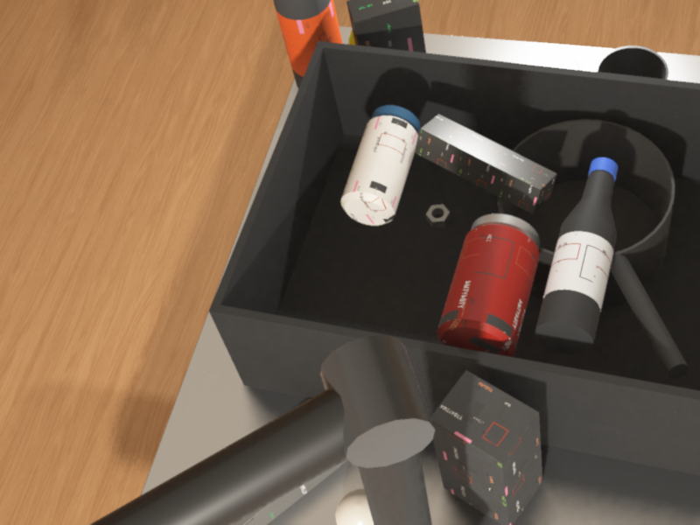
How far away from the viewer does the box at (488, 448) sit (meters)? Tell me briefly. Depth: 1.17 metres.
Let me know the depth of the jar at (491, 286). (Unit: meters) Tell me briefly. Depth: 1.26 metres.
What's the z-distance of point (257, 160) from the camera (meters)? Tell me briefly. 2.55 metres, roughly.
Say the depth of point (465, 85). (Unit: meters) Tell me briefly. Point (465, 85) sits about 1.48 metres away.
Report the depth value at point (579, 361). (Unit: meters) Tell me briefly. It's about 1.39 metres away.
